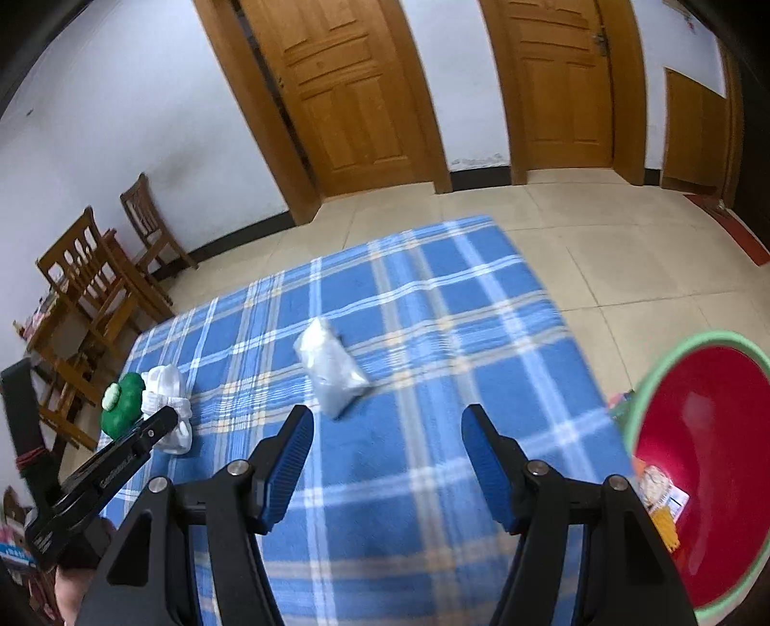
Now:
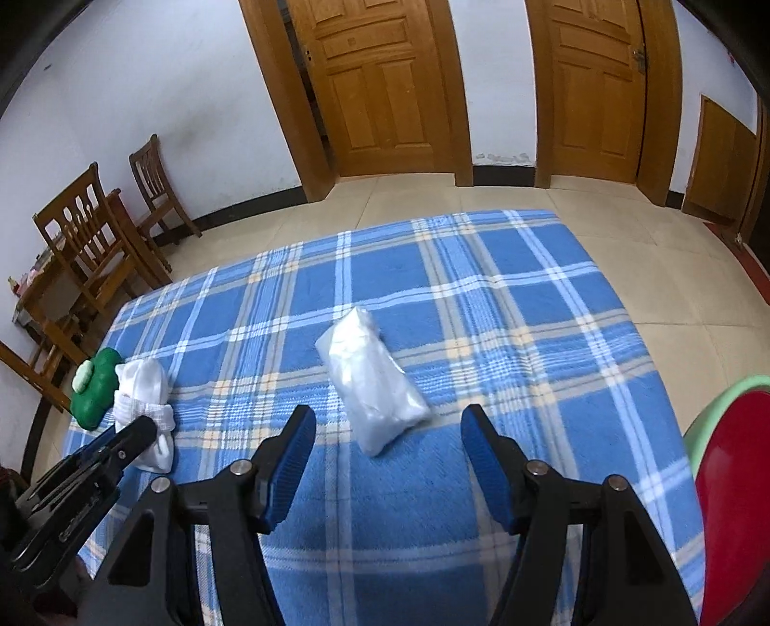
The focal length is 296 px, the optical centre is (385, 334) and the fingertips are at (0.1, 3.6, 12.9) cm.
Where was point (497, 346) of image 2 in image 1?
[424, 333]
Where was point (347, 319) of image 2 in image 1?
[312, 325]
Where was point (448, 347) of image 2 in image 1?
[388, 338]
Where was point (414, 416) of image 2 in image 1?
[356, 386]
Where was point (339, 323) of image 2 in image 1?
[307, 329]
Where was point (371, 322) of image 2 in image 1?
[329, 326]
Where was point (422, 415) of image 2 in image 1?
[364, 386]
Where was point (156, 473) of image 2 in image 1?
[176, 454]
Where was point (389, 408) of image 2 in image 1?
[338, 382]
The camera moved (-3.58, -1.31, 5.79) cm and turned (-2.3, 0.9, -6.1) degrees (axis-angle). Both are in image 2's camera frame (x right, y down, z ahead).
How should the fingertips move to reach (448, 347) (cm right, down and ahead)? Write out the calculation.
Same point in image 1: (388, 338)
Lens distortion: small
Corrected for the turn = (388, 338) rotated by (2.3, -0.9, 6.1) degrees = (384, 326)
Parallax in x = 384 - 448 = -64 px
Pixels from centre = 384 - 385 = -1 px
Depth = (focal length * move right - pixels from centre * move ahead) / parallax = (296 * (-3.58) - (-1) * 5.79) / (-64) = (-1059.68 - (-5.79)) / (-64) = -1053.89 / (-64) = 16.5 cm
Right of the camera = (x - centre x) * depth / focal length = (448 - 385) * 16.5 / 296 = 3.5 cm
Down from the camera = (y - centre y) * depth / focal length = (347 - 334) * 16.5 / 296 = 0.7 cm
Offset = (right, down, depth) - fingertips = (3.5, 0.7, 16.5) - (0.1, 3.6, 12.9) = (3.4, -2.9, 3.6) cm
Between the fingers? no
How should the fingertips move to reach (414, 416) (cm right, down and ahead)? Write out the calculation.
Same point in image 1: (356, 386)
Lens distortion: small
Corrected for the turn = (356, 386) rotated by (2.3, -0.9, 6.1) degrees = (347, 370)
Parallax in x = 347 - 414 = -67 px
Pixels from centre = 347 - 385 = -38 px
Depth = (focal length * move right - pixels from centre * move ahead) / parallax = (296 * (-3.58) - (-38) * 5.79) / (-67) = (-1059.68 - (-220.02)) / (-67) = -839.66 / (-67) = 12.5 cm
Right of the camera = (x - centre x) * depth / focal length = (414 - 385) * 12.5 / 296 = 1.2 cm
Down from the camera = (y - centre y) * depth / focal length = (416 - 334) * 12.5 / 296 = 3.5 cm
Offset = (right, down, depth) - fingertips = (1.2, 3.5, 12.5) - (0.1, 3.6, 12.9) = (1.1, -0.1, -0.4) cm
Between the fingers? yes
